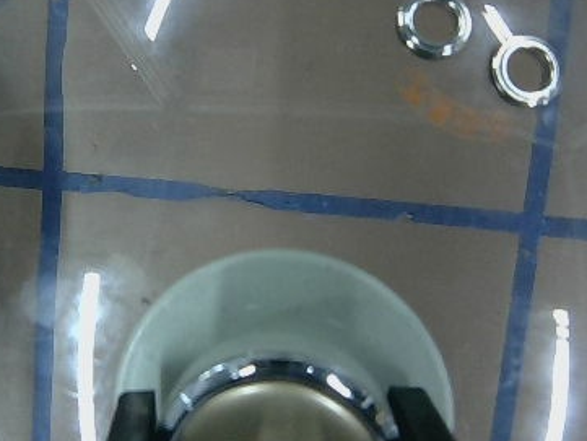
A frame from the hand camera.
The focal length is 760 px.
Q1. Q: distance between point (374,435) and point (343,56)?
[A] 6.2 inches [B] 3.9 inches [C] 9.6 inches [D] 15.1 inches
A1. C

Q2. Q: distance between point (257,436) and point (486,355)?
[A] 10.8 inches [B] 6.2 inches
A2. A

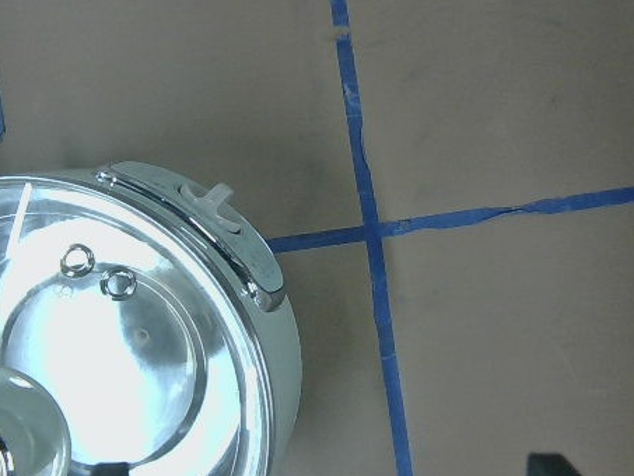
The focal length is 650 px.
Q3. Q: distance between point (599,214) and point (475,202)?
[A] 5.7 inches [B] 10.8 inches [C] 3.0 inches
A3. C

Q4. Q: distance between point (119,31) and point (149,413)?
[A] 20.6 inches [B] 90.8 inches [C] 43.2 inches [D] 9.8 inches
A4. D

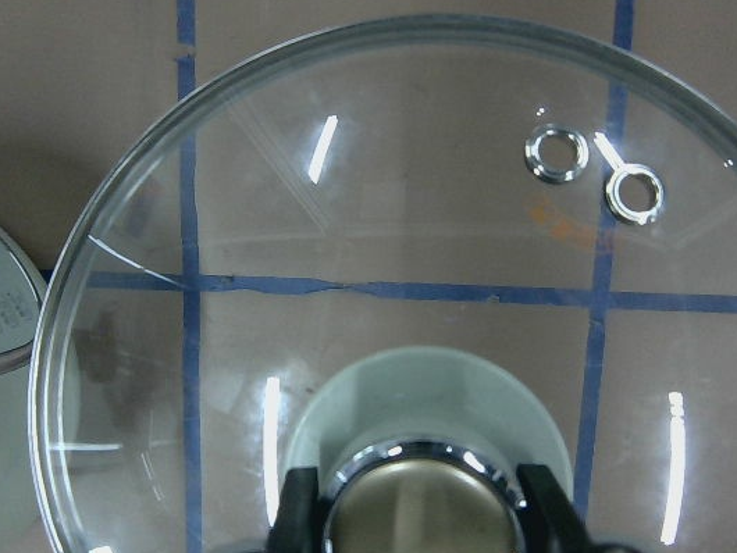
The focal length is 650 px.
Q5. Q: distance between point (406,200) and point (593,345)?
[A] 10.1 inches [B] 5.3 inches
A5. B

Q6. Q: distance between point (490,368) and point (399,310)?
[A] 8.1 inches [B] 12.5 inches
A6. A

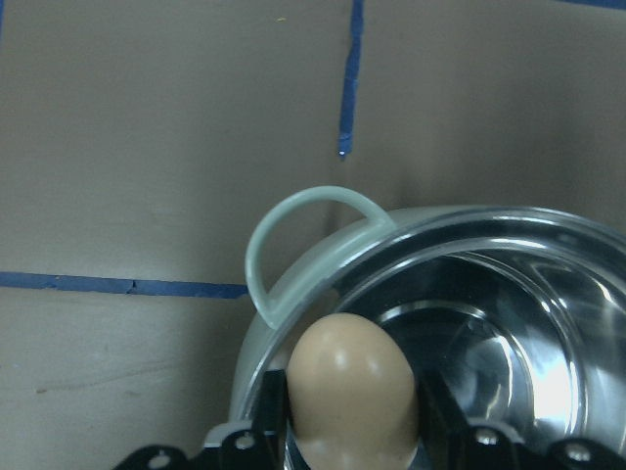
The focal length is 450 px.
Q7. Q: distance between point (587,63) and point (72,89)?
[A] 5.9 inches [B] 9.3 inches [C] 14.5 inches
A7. C

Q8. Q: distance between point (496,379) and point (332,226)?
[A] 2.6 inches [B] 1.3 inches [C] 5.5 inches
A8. C

